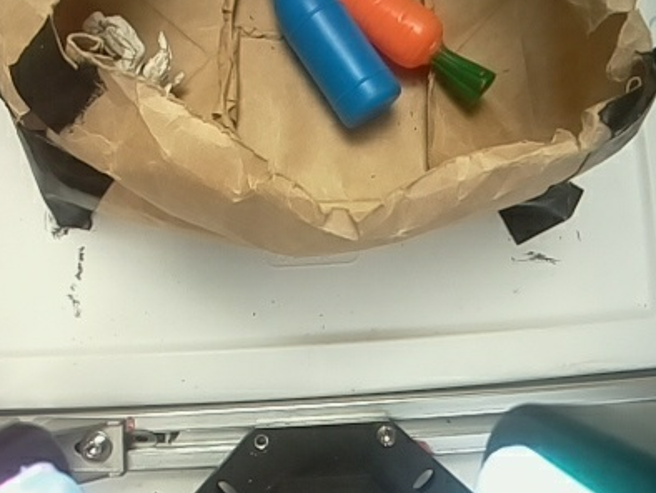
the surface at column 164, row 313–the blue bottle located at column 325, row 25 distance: 6.5 inches
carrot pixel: column 383, row 15
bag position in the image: column 305, row 200
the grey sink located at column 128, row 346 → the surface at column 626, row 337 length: No grey sink in view
